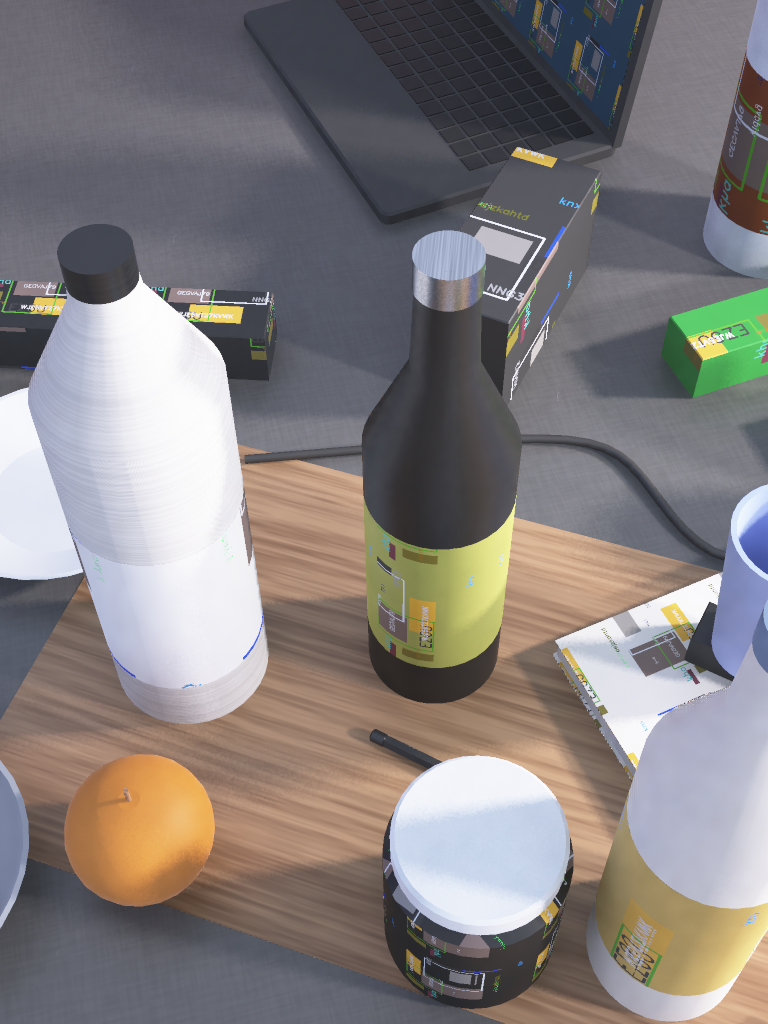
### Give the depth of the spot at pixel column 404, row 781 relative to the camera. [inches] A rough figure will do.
Estimated at 28 inches.

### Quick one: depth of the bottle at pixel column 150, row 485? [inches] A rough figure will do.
It's about 22 inches away.

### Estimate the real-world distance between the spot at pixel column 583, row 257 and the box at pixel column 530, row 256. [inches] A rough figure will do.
I get 4 inches.

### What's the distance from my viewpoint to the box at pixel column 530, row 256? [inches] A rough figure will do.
It's about 33 inches away.

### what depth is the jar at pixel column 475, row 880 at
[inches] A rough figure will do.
It's roughly 22 inches from the lens.

